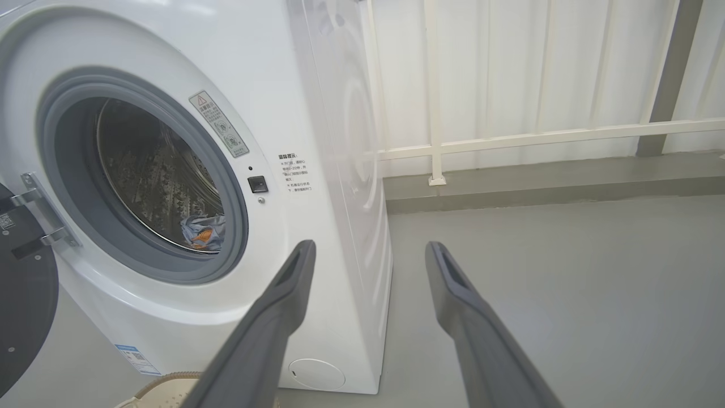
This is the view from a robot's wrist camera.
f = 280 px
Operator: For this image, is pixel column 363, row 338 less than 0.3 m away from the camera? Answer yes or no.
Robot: No
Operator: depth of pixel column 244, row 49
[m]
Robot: 0.262 m
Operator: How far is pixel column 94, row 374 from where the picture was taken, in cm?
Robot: 70.9 cm
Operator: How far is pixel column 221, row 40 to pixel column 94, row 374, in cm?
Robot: 92.4 cm
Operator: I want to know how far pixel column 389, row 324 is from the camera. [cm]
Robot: 69.5 cm
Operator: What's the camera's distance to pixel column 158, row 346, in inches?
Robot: 22.3 in
